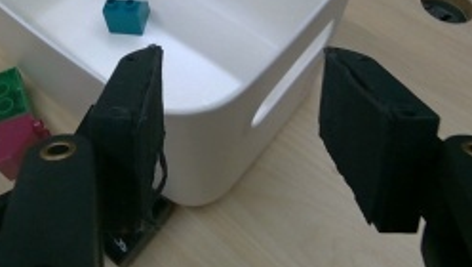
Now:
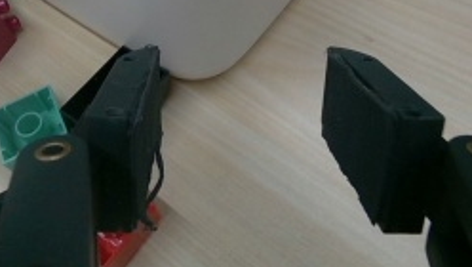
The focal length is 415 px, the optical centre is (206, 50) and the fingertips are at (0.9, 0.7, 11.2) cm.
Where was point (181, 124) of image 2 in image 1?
[179, 243]
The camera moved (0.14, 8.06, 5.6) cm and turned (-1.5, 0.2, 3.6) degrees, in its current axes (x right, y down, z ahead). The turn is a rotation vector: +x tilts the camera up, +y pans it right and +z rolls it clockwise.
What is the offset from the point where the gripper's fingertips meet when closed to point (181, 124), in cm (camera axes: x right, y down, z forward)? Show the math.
Match in image 1: (179, 243)
Lens distortion: small
Corrected for the turn = (179, 243) rotated by (1.5, -0.2, -3.6) degrees = (190, 231)
Shift in y = 231 - 124 = 107 px
Pixels from centre = 231 - 50 = 181 px
Depth = (focal length * move down - pixels from centre * move ahead) / shift = (415 * 8.06 - 181 * 5.6) / 107 = (3344.9 - 1013.6) / 107 = 2331.3 / 107 = 21.8 cm
Right of the camera = (x - centre x) * depth / focal length = (181 - 206) * 21.8 / 415 = -1.3 cm
Down from the camera = (y - centre y) * depth / focal length = (124 - 50) * 21.8 / 415 = 3.9 cm
From the fingertips = (right, down, depth) - fingertips = (-1.3, 3.9, 21.8) - (0.9, 0.7, 11.2) = (-2.2, 3.2, 10.6) cm
Would closing now pinch that exact spot? no
